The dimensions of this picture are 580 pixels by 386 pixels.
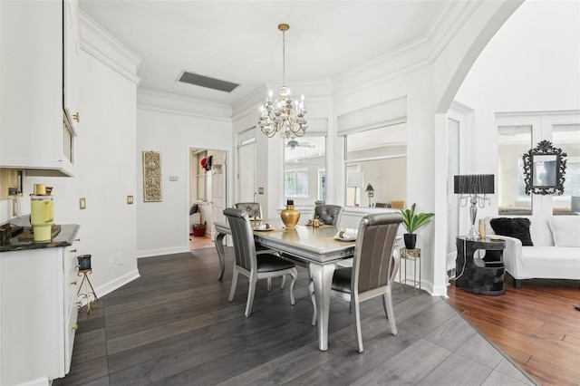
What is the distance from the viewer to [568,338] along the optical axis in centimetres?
239

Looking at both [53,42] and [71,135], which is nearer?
[53,42]

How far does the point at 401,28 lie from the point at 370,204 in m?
2.33

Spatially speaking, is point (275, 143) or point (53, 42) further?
point (275, 143)

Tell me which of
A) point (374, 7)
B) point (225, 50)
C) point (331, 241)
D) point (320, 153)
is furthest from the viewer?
point (320, 153)

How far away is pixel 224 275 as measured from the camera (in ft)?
13.4

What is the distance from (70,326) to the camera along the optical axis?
1885mm

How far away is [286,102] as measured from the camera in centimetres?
320

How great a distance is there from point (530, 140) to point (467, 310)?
3.16 meters

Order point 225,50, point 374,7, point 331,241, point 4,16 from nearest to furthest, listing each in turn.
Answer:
point 4,16
point 331,241
point 374,7
point 225,50

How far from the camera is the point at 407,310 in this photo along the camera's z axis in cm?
290

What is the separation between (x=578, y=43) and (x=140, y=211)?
7346 millimetres

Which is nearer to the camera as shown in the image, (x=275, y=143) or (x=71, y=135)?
(x=71, y=135)

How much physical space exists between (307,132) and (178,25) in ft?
8.08

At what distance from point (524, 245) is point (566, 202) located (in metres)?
1.16

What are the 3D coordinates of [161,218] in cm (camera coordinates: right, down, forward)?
(-242, 49, 545)

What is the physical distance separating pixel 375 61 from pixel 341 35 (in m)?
0.83

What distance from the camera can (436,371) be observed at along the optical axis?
1.92 m

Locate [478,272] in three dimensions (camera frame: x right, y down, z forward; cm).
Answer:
(221, 93, 340)

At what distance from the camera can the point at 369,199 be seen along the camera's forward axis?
4.43m

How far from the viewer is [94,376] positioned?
1870 millimetres

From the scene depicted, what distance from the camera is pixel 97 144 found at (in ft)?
11.0

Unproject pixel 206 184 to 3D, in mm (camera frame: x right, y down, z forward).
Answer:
(-2270, -233, 7836)
